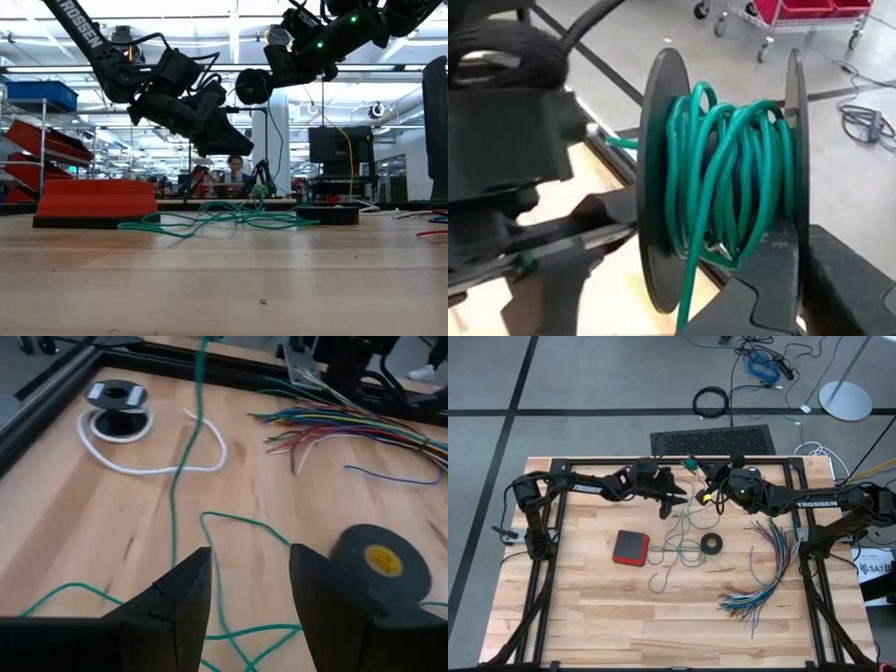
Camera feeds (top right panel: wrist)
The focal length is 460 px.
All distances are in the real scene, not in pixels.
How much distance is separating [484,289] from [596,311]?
0.084 metres

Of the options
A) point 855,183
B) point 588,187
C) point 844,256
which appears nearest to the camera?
point 844,256

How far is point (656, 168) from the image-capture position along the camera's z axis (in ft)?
0.396

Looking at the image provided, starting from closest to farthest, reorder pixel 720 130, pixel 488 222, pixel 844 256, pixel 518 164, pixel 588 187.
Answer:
pixel 844 256 → pixel 720 130 → pixel 518 164 → pixel 488 222 → pixel 588 187

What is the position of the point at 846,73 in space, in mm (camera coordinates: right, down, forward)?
(1224, -665, 3053)

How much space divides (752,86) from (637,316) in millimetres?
2356

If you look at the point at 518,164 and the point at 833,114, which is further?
the point at 833,114

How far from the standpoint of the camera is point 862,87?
9.499ft

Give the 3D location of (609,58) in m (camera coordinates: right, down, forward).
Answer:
(-0.320, -0.583, 2.547)

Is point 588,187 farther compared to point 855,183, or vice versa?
point 855,183

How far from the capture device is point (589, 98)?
2.171 metres

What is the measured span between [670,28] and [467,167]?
3044 mm

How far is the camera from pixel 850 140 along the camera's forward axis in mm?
2286

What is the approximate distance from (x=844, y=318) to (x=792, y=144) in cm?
5.4

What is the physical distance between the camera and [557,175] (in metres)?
0.169

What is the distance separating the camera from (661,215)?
0.403 feet

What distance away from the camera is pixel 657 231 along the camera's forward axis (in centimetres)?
12.0

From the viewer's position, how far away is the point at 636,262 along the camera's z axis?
1.375 ft

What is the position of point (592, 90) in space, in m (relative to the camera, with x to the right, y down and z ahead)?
(-0.356, -0.362, 2.232)

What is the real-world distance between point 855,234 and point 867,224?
0.344 feet

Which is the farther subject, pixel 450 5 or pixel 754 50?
pixel 754 50

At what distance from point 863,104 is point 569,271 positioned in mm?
2801

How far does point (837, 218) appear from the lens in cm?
175.1
